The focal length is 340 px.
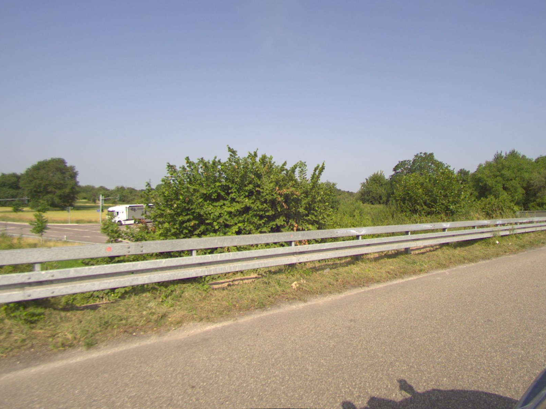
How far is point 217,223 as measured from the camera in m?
9.42

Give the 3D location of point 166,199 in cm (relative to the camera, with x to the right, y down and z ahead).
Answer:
(-287, -13, 922)

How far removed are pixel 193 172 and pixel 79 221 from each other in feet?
263

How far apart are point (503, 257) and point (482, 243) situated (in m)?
1.78

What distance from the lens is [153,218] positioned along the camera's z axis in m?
10.4

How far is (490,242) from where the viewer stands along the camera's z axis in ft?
36.7

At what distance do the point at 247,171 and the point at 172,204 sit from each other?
2567 mm

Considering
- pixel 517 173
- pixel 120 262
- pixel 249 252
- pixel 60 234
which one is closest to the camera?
pixel 120 262

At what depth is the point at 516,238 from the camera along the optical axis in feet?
39.9

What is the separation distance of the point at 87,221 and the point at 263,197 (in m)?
79.2

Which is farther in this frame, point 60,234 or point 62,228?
point 62,228

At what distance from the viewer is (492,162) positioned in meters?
59.5

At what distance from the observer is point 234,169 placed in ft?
32.5

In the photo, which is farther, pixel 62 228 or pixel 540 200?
pixel 62 228

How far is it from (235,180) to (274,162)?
8.34ft

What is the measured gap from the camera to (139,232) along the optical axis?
9696 mm

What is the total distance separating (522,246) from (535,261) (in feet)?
8.68

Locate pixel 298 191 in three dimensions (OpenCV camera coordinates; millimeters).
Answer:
(674, -344, 8887)

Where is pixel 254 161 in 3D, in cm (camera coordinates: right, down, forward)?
(-56, -124, 997)

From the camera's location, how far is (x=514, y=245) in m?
11.1

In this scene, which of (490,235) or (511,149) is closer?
(490,235)

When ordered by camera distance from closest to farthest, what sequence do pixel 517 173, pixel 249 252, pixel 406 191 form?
pixel 249 252, pixel 406 191, pixel 517 173

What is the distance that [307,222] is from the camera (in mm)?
9806
